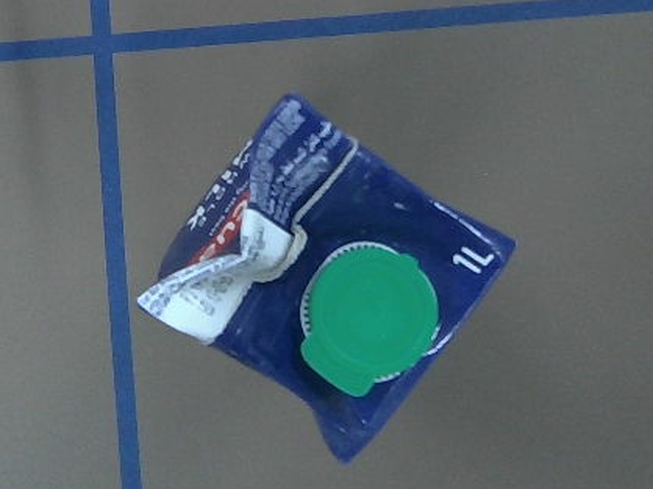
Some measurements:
Operator: I'm wondering whether the green cap is less wide than 1 in. (Y/N)
Robot: N
Operator: Depth to the green cap, please. Reply in plain English.
Robot: The green cap has a depth from the camera of 6.9 in.
